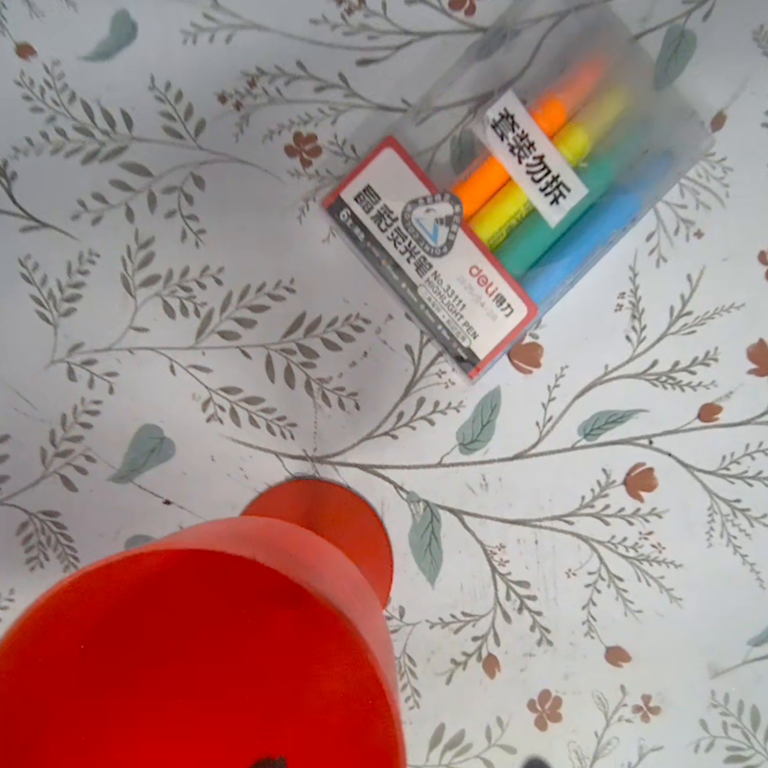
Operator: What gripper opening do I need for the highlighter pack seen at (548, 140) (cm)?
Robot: Roughly 9.8 centimetres
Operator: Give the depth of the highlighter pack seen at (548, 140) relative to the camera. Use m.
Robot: Roughly 0.255 metres
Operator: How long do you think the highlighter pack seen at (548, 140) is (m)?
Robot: Roughly 0.143 metres
